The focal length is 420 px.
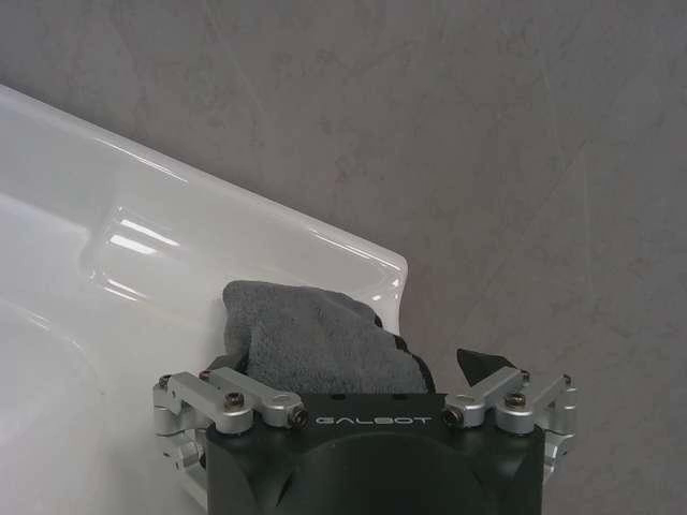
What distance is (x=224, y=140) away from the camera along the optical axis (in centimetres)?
30.5

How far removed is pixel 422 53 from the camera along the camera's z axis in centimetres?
28.1

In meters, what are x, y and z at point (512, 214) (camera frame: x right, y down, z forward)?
(0.140, -0.037, 0.333)

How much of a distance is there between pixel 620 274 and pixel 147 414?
37.8 cm

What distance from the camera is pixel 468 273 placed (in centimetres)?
35.7

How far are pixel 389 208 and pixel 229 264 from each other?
129 mm

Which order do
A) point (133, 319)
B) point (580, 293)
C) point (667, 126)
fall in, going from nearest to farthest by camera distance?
point (133, 319) → point (667, 126) → point (580, 293)

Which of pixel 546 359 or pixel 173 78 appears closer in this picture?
pixel 173 78

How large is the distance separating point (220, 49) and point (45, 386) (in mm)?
227

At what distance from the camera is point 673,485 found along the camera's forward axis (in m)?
0.475

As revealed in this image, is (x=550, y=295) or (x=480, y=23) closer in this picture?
(x=480, y=23)

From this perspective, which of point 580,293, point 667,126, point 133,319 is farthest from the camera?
point 580,293

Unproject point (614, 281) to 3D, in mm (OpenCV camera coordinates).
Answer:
(242, 19, 361)

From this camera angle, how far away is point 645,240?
1.129ft

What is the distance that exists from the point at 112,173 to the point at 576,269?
0.373m

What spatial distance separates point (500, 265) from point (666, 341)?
18.9 cm

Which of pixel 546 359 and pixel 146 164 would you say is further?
pixel 546 359

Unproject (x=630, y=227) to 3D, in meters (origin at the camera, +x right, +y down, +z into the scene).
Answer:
(0.241, -0.026, 0.339)

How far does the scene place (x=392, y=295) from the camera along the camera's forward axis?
304 millimetres

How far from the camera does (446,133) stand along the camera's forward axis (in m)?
0.305

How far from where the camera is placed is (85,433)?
0.641 feet

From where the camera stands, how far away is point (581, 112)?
29.9 centimetres

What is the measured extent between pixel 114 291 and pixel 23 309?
0.048m
